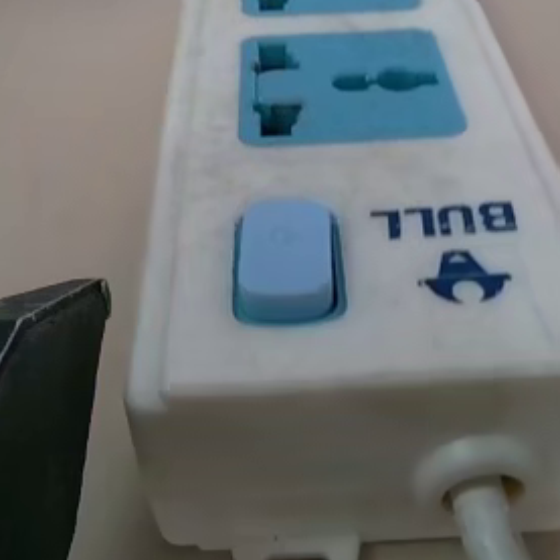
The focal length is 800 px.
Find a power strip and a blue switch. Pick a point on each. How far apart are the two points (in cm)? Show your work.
Power strip: pixel (383, 314), depth ≈ 8.4 cm
Blue switch: pixel (288, 237), depth ≈ 8.9 cm
Difference across the image ≈ 1.3 cm
Depth difference = 8.9 - 8.4 = 0.5 cm
Distance = √(difference across the image² + depth difference²) = √(1.3² + 0.5²) = 1.4 cm
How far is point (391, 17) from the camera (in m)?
0.13
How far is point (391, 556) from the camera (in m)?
0.11
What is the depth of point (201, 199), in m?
0.10
